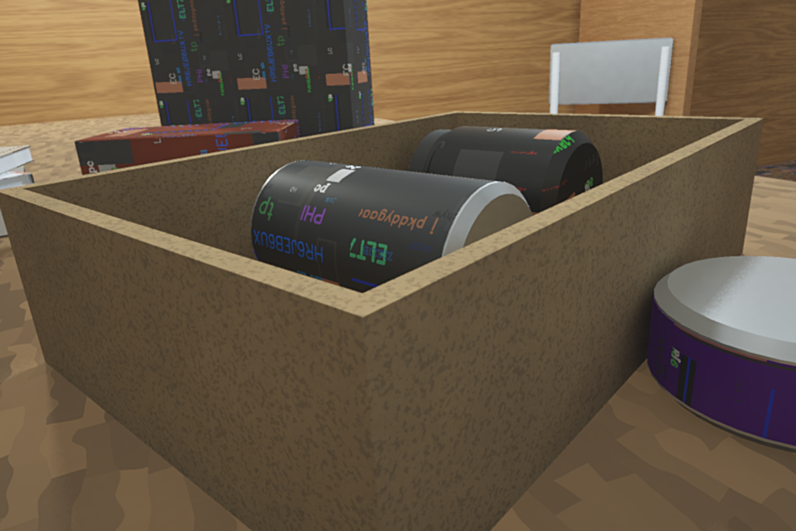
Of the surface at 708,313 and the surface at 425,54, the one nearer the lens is the surface at 708,313.
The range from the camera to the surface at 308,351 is 0.11 m.
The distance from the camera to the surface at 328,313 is 0.10 m.
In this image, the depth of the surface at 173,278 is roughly 0.14 m.
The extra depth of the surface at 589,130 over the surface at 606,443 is 0.18 m.
